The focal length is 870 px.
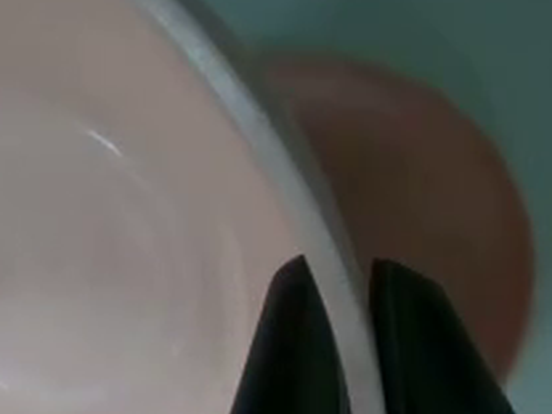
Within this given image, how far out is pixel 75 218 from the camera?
0.16 meters

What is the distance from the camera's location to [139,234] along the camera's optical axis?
15.2 centimetres

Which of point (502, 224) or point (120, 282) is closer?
point (120, 282)

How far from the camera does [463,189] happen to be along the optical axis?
0.900ft

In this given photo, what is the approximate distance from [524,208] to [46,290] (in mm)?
158

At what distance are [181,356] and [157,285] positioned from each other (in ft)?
0.04

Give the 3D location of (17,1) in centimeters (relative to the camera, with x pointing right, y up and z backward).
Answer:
(-3.9, 3.1, -13.7)

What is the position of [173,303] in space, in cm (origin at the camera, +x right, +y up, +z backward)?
(-1.8, -1.8, -15.3)

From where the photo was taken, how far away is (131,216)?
0.497 ft

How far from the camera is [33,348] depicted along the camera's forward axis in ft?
0.55

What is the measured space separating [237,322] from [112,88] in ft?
0.14

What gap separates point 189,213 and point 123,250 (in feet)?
0.06

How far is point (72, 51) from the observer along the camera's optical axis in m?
0.14

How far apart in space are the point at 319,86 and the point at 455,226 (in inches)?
3.02

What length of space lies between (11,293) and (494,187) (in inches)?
6.33

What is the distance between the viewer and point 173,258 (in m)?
0.15

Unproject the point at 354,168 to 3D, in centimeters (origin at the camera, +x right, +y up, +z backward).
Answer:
(2.6, 1.2, -28.7)

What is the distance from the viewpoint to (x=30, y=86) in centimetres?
14.8

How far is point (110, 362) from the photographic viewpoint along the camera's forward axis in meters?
0.16
